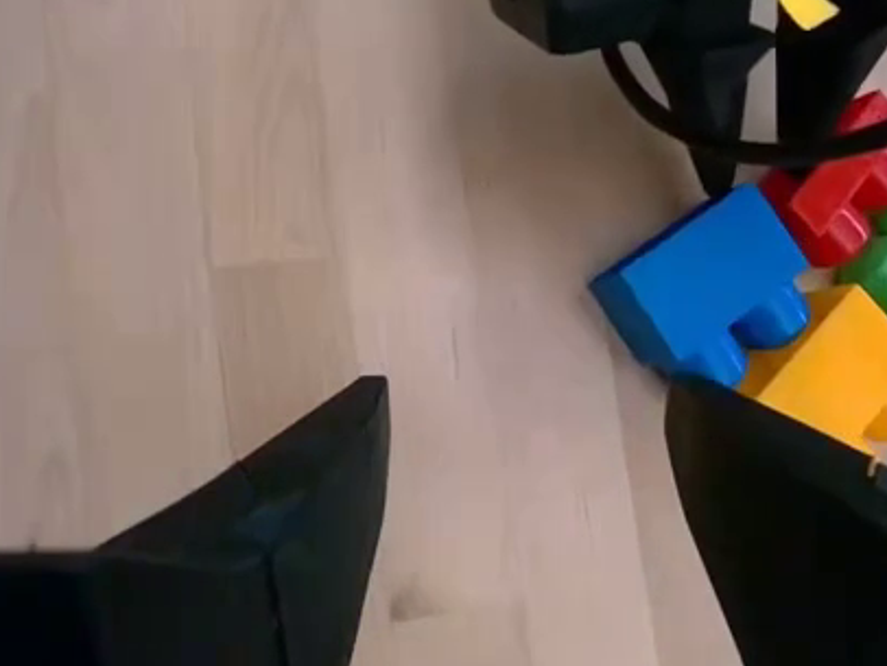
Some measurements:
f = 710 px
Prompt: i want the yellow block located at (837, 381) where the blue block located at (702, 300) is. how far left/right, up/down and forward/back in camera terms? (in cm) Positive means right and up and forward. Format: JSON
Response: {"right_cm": -5.0, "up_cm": 2.9, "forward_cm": -0.5}

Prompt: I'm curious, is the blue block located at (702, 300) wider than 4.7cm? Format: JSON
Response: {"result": true}

